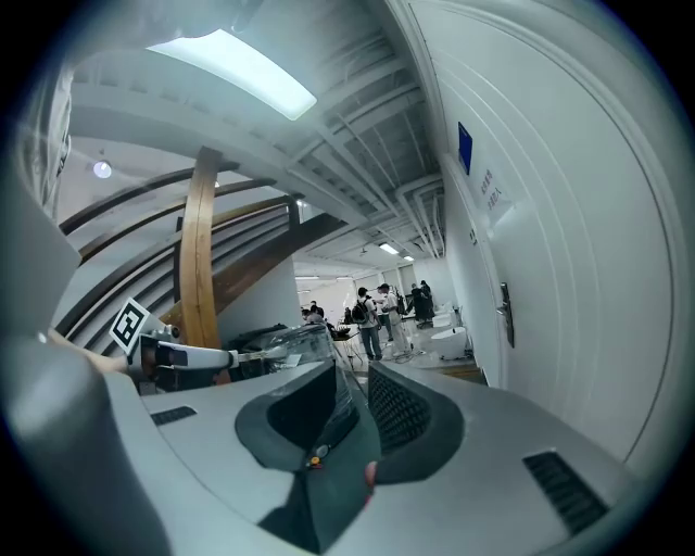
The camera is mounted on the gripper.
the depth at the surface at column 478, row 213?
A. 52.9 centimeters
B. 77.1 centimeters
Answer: B.
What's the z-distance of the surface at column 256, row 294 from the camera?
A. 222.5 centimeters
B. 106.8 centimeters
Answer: A.
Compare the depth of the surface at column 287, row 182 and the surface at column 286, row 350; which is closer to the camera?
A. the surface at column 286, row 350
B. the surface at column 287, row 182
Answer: A.
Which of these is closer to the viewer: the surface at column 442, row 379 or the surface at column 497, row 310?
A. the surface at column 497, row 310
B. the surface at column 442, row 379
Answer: B.
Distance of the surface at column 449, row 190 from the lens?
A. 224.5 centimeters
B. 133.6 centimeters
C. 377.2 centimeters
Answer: B.
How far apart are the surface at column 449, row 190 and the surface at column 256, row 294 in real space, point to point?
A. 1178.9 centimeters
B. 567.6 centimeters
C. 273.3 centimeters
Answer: C.
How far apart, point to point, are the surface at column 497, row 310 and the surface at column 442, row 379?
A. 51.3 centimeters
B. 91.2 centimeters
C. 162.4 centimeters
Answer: B.
